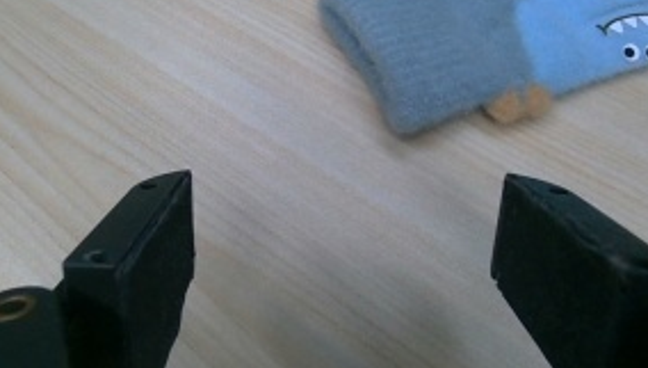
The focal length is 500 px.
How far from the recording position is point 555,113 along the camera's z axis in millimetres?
150

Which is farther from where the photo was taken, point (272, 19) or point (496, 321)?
point (272, 19)

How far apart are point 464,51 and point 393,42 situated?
0.020 metres

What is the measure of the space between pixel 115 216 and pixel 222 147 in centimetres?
6.7

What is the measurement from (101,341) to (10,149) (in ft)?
0.336

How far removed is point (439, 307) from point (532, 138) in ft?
0.190

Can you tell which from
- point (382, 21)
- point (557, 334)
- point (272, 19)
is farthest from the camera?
point (272, 19)

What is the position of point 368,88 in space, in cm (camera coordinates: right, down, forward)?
(1.3, -3.0, 15.2)

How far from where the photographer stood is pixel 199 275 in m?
0.126

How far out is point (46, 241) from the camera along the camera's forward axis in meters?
0.129

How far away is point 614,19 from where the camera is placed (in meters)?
0.155

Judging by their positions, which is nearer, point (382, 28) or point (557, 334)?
point (557, 334)

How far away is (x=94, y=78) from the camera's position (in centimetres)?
15.2

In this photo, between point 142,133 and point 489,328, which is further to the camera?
point 142,133

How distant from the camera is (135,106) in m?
0.148

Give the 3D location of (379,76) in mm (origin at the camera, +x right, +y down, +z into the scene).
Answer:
(16, -31, 143)

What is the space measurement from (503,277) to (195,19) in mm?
125

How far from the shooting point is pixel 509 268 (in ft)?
0.316

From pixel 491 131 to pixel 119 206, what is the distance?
0.353 feet

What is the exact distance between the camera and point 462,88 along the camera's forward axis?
0.454 ft

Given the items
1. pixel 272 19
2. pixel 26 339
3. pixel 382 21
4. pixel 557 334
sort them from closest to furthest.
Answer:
pixel 26 339 → pixel 557 334 → pixel 382 21 → pixel 272 19

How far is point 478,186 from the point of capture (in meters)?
0.139

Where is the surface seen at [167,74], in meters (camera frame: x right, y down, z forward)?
(-0.050, -0.035, 0.153)
